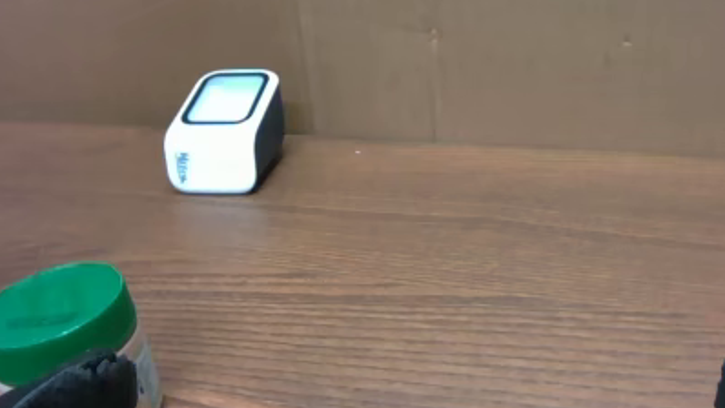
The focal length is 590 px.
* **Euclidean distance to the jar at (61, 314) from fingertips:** 258 millimetres
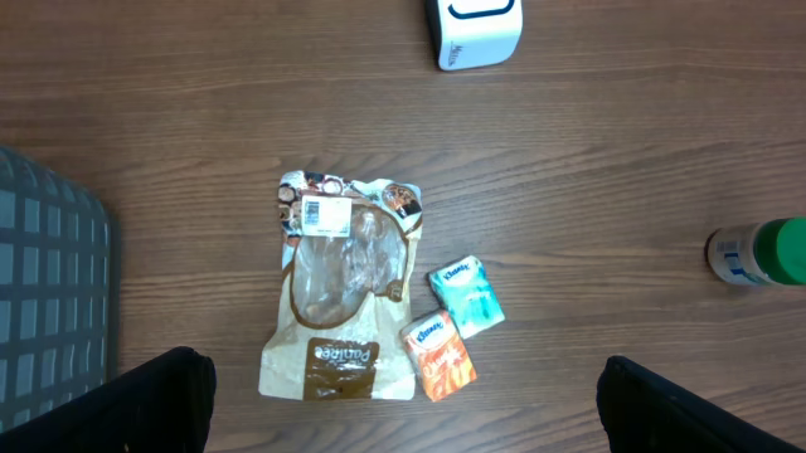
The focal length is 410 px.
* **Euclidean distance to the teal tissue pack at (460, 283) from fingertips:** 323 millimetres
